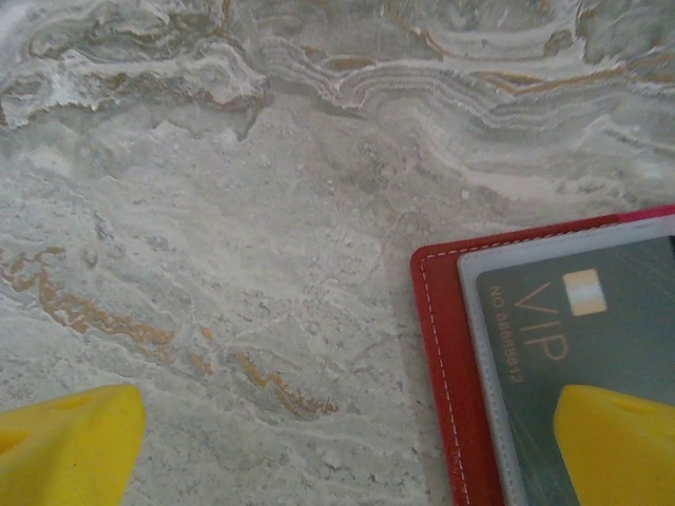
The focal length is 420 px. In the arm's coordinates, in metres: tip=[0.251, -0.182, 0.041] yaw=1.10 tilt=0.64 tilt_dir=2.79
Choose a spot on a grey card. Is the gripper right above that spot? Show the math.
Grey card: pixel (591, 328)
Spot straight below the gripper: (356, 392)
Gap right in the image ≈ 0.062 m
Gap up in the image ≈ 0.018 m
Image right, in the arm's axes = (cos(yaw), sin(yaw)) = (cos(1.10), sin(1.10)) = (0.454, 0.891)
Image up, in the arm's axes = (-sin(yaw), cos(yaw)) = (-0.891, 0.454)
Move = gap right × image right + gap up × image up = 0.062 × (0.454, 0.891) + 0.018 × (-0.891, 0.454) = (0.012, 0.063) m
Goal = tip + move = (0.251, -0.182) + (0.012, 0.063) = (0.263, -0.119) m
Length of the move = √(0.012² + 0.063²) = 0.064 m
Lined up (within 0.02 m)? 0.064 ≥ 0.02, so no
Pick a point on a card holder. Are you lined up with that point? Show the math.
Card holder: pixel (438, 359)
Spot straight below the gripper: (356, 392)
Gap right in the image ≈ 0.023 m
Gap up in the image ≈ 0.010 m
Image right, in the arm's axes = (cos(yaw), sin(yaw)) = (cos(1.10), sin(1.10)) = (0.454, 0.891)
Image up, in the arm's axes = (-sin(yaw), cos(yaw)) = (-0.891, 0.454)
Move = gap right × image right + gap up × image up = 0.023 × (0.454, 0.891) + 0.010 × (-0.891, 0.454) = (0.002, 0.025) m
Goal = tip + move = (0.251, -0.182) + (0.002, 0.025) = (0.253, -0.157) m
Length of the move = √(0.002² + 0.025²) = 0.025 m
Lined up (within 0.02 m)? 0.025 ≥ 0.02, so no
